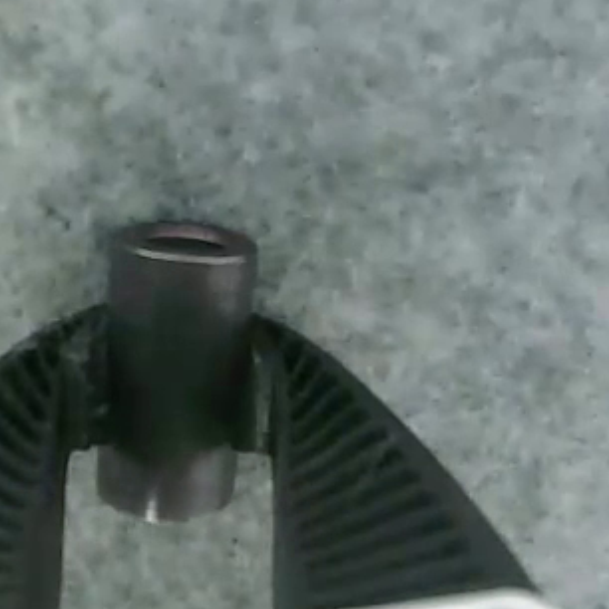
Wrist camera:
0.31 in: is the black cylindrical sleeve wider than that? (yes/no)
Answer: Yes
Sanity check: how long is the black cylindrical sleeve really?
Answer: 1.5 in
